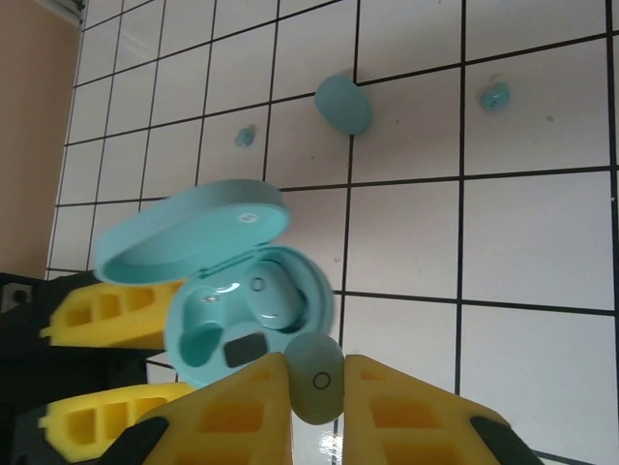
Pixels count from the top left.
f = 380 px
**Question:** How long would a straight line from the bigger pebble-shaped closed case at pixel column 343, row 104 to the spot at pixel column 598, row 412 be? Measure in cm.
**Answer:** about 30.1 centimeters

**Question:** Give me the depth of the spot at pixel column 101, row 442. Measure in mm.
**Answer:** about 120 millimeters

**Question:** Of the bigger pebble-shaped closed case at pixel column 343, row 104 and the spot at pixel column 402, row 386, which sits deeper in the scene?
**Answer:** the bigger pebble-shaped closed case at pixel column 343, row 104

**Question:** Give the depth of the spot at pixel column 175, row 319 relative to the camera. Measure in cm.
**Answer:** about 12.7 centimeters

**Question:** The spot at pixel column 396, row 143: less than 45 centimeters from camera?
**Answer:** yes

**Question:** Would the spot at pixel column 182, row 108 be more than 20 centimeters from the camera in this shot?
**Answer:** yes

